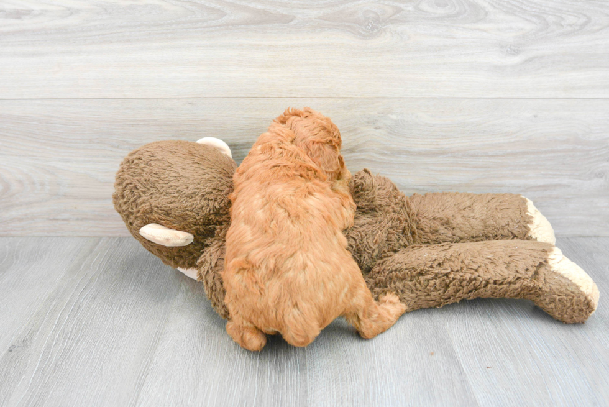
how long is the thing, the brown plush toy
Reply in plain English.
The object referred to as the brown plush toy is roughly 520 mm long.
Say the depth of the brown plush toy. Reply in plain English.
The brown plush toy has a depth from the camera of 598 mm.
